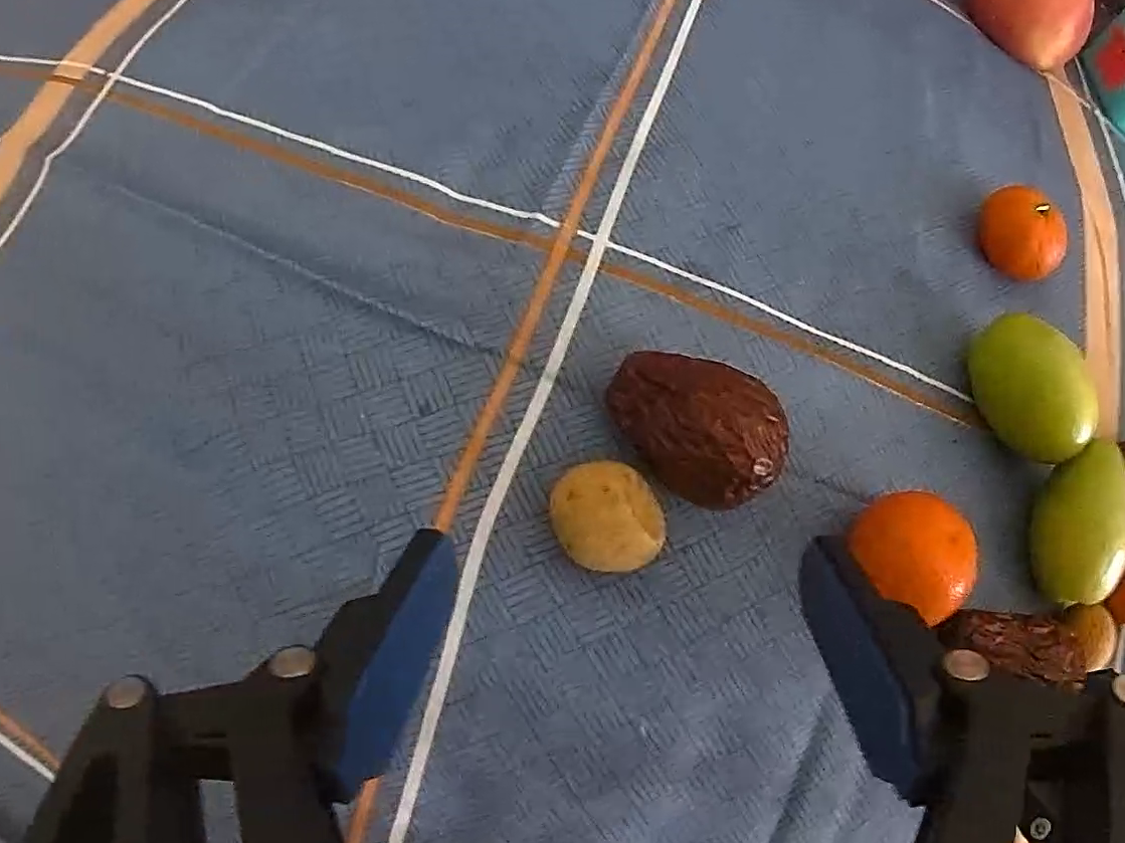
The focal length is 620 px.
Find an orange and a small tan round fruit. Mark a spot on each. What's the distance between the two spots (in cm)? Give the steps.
Orange: at (911, 553), depth ≈ 13.5 cm
Small tan round fruit: at (606, 517), depth ≈ 13.3 cm
Offset across the image ≈ 7.5 cm
Depth offset = 13.5 - 13.3 = 0.2 cm
Total distance = sqrt(offset across the image^2 + depth offset^2) = sqrt(7.5^2 + 0.2^2) = 7.5 cm
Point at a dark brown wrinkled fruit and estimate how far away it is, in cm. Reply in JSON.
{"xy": [699, 427], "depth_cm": 13.6}
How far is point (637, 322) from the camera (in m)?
0.167
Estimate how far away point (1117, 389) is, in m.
0.201
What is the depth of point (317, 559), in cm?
13.2
